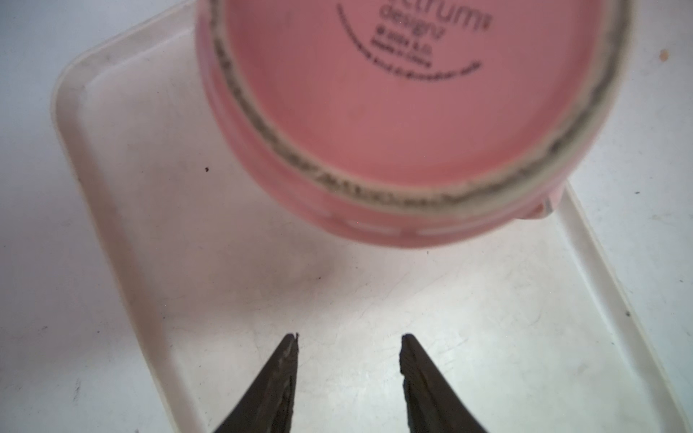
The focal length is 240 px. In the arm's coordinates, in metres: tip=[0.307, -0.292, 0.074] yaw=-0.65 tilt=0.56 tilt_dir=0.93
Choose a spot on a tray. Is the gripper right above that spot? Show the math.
Tray: pixel (112, 188)
Where the gripper would land: (347, 307)
Gap right in the image ≈ -0.155 m
Gap up in the image ≈ 0.072 m
Image right, in the arm's axes = (cos(yaw), sin(yaw)) = (cos(-0.65), sin(-0.65)) = (0.796, -0.605)
Image up, in the arm's axes = (-sin(yaw), cos(yaw)) = (0.605, 0.796)
Move = gap right × image right + gap up × image up = -0.155 × (0.796, -0.605) + 0.072 × (0.605, 0.796) = (-0.080, 0.151) m
Target = tip + move = (0.307, -0.292) + (-0.080, 0.151) = (0.227, -0.141) m
Distance to move = √((-0.080)² + 0.151²) = 0.171 m
Lined up (within 0.02 m)? 0.171 ≥ 0.02, so no
